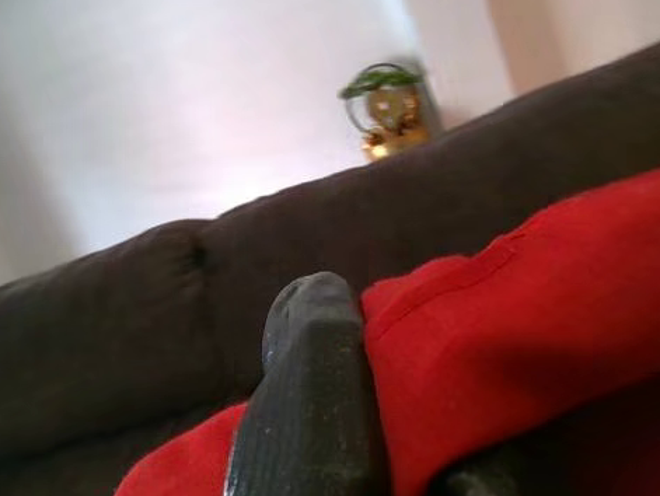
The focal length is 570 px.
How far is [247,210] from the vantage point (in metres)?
0.598

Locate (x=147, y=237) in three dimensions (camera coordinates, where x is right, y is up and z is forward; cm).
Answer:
(-20.7, 1.2, 64.6)

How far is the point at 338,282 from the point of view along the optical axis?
0.089m

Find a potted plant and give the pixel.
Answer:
(387, 105)

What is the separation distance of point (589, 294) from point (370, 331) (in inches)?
0.93

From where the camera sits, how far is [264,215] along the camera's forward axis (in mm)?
578

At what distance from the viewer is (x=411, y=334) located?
0.062 metres

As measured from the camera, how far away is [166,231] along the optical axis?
2.123 ft

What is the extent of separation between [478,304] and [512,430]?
0.51 inches

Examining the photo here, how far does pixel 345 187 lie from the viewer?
548 mm

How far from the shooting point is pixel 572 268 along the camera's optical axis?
0.189 ft

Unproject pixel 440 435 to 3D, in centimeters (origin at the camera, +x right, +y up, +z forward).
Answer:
(1.1, -1.8, 5.4)

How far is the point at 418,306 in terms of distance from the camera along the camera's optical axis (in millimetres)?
65
